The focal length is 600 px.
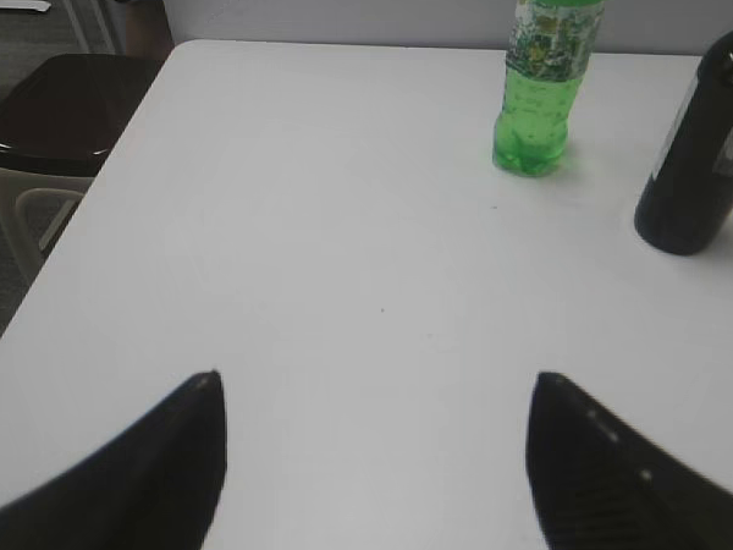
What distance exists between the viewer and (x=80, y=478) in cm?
8.1

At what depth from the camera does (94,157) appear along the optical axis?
27.17 inches

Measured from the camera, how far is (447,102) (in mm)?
528

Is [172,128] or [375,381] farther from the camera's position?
[172,128]

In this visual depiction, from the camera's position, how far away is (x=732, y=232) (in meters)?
0.423

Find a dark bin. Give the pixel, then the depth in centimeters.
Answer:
(55,121), 73.2 centimeters

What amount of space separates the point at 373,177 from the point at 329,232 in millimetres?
67

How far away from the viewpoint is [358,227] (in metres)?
0.433

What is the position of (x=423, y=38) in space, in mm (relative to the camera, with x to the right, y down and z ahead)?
(56, -232, 584)

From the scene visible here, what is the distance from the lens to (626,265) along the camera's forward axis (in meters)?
0.407

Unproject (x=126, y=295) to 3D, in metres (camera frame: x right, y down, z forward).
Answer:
(-0.159, 0.013, 0.398)

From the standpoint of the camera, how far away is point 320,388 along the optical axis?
1.155ft

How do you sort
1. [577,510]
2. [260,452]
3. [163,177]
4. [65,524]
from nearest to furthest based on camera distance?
[65,524], [577,510], [260,452], [163,177]

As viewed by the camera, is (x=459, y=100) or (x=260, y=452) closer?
(x=260, y=452)

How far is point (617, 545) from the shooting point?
84 mm

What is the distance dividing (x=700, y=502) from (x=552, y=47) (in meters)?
0.345

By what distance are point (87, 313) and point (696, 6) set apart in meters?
0.563

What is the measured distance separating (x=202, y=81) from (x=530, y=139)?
30.9 cm
